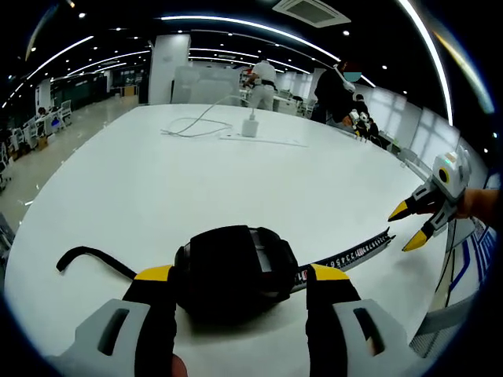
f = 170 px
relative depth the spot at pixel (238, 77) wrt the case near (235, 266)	0.854 m
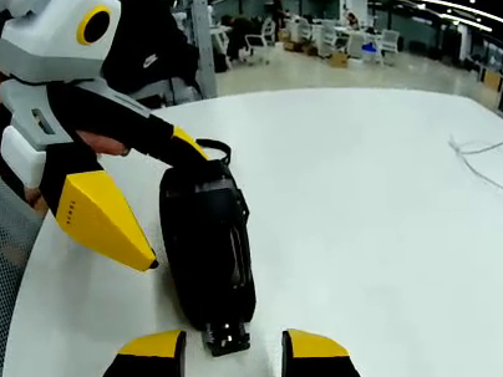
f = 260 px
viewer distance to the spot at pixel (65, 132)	0.101 m
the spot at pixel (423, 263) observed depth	0.185 m
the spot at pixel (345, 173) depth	0.281 m
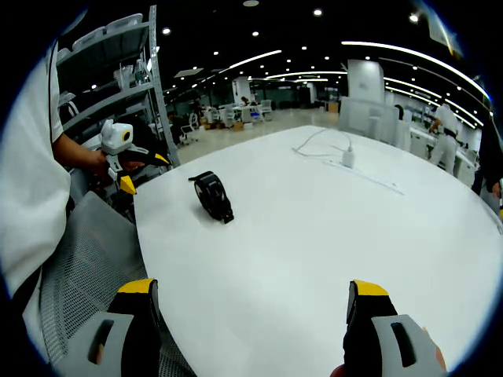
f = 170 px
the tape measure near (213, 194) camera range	0.313 m
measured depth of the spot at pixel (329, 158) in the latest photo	0.527 m
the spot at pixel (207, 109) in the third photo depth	4.434 m
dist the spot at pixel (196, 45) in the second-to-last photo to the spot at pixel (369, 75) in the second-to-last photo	3.071 m
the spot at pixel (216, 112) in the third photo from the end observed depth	0.707 m
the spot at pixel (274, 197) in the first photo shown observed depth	0.267 m
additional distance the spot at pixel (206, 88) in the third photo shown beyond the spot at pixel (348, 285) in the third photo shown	4.349 m
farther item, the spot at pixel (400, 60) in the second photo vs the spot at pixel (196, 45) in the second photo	the spot at pixel (400, 60) in the second photo
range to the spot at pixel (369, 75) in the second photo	3.109 m
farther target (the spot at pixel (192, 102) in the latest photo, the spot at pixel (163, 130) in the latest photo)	the spot at pixel (192, 102) in the latest photo
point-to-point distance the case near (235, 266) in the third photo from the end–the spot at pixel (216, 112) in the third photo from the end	0.762 m
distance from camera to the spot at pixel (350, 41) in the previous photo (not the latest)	3.309 m
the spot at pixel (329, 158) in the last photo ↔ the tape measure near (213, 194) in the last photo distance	0.423 m
